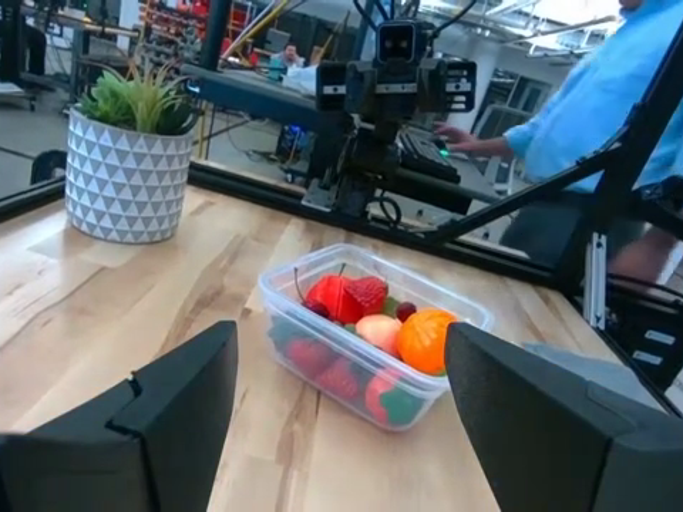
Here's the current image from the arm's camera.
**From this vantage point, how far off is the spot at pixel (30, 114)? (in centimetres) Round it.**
I'd estimate 316 cm.

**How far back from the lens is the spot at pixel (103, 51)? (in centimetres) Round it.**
About 364 cm from the camera.

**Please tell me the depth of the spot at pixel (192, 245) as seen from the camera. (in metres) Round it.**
0.43 m or so.

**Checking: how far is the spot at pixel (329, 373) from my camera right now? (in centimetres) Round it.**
Roughly 32 cm.

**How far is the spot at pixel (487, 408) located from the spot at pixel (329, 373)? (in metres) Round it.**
Best guess: 0.24 m.

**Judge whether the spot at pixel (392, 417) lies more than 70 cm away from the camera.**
No.

